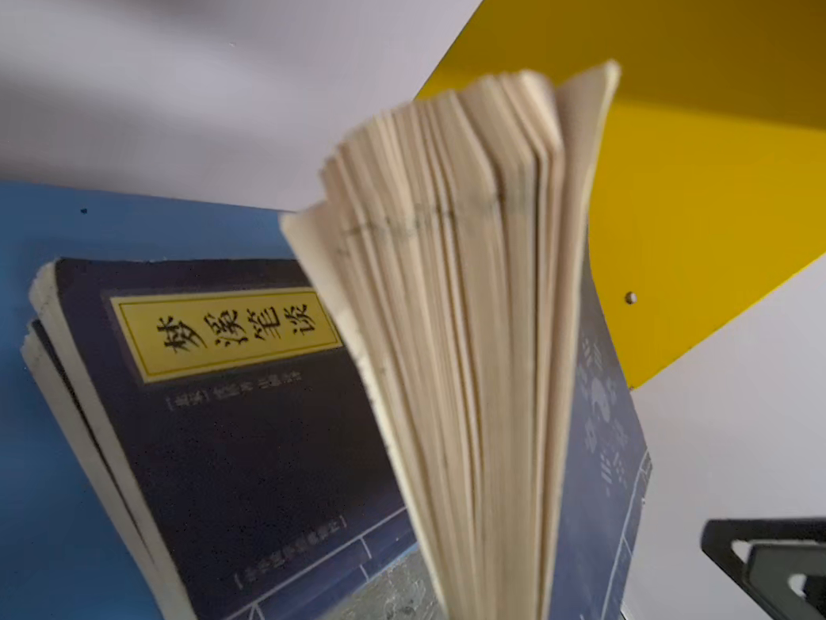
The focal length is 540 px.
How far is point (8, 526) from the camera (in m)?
0.157
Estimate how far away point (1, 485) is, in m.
0.161
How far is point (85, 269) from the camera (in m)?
0.177
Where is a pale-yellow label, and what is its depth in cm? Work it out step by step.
Location: (192, 334)
Endpoints: (221, 293), (233, 367)
Size in pixels = √((233 - 221)² + (367 - 293)²) = 75 px
Physical size ≈ 3.0 cm
Distance from the camera = focal length × physical size / size in pixels = 540 × 3.0 / 75 = 21.6 cm
